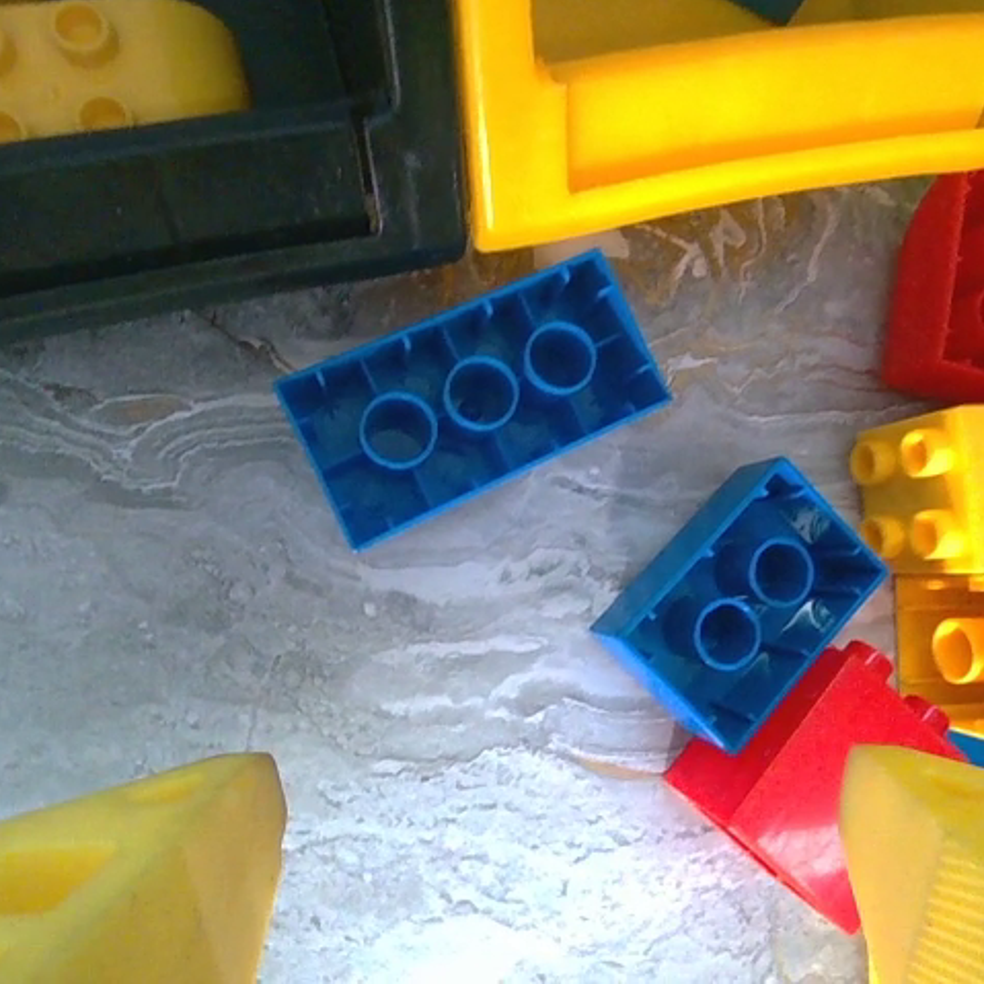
Question: If you had to point to where the red lego at (x=771, y=793) is, would you point right or left of centre?
[a] left [b] right
Answer: b

Question: If x were measured leftward from the right edge, which of the blue brick at (x=752, y=588) and the image centre would have the higher x, the centre or the object?
[a] the centre [b] the object
Answer: a

Question: Taking image rows numbered from the top, is the row of the blue brick at (x=752, y=588) minus the row of the red lego at (x=771, y=793) negative or positive?
[a] negative [b] positive
Answer: a

